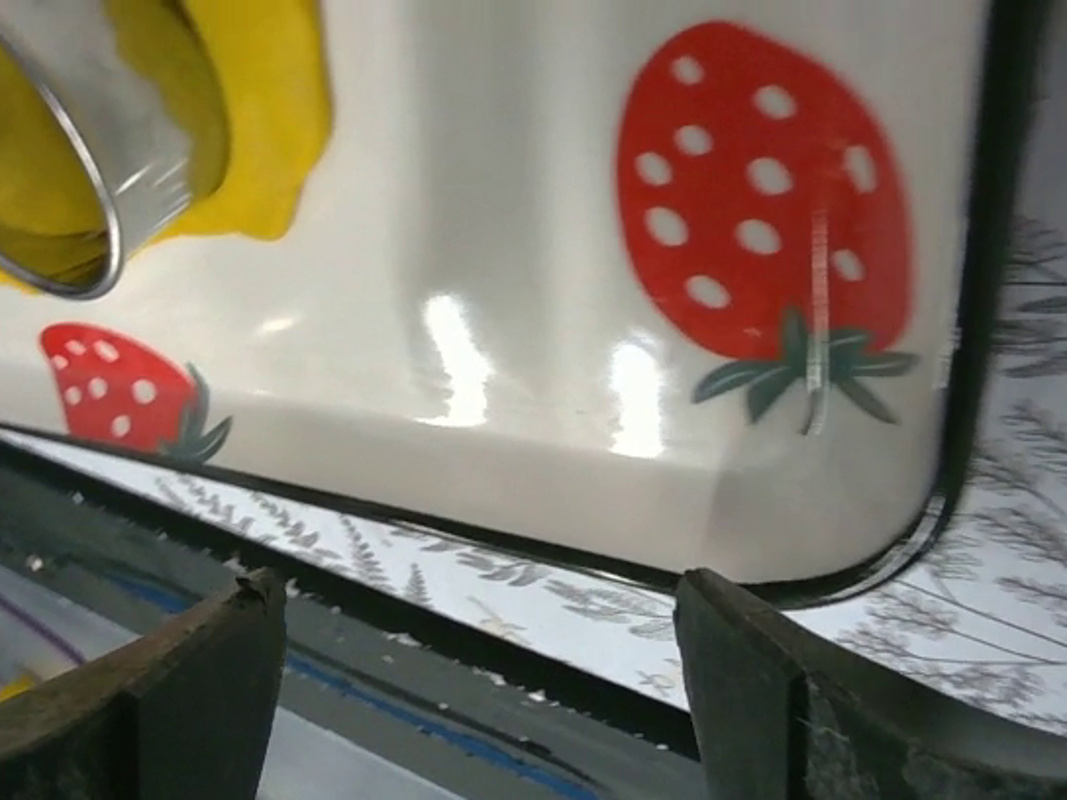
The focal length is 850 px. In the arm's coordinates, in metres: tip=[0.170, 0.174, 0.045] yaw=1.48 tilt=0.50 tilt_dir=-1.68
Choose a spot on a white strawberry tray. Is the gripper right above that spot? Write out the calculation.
White strawberry tray: pixel (583, 334)
Going straight down, the gripper lands at: (577, 436)
Error right in the image ~ 0.000 m
Error up in the image ~ 0.027 m
Image right, in the arm's axes = (cos(yaw), sin(yaw)) = (cos(1.48), sin(1.48)) = (0.091, 0.996)
Image up, in the arm's axes = (-sin(yaw), cos(yaw)) = (-0.996, 0.091)
Move = error right * image right + error up * image up = 0.000 * (0.091, 0.996) + 0.027 * (-0.996, 0.091) = (-0.027, 0.002) m
New position = tip + move = (0.170, 0.174) + (-0.027, 0.002) = (0.143, 0.176) m
Distance to move = sqrt((-0.027)**2 + 0.002**2) = 0.027 m
Lined up (within 0.02 m)? 0.027 >= 0.02, so no
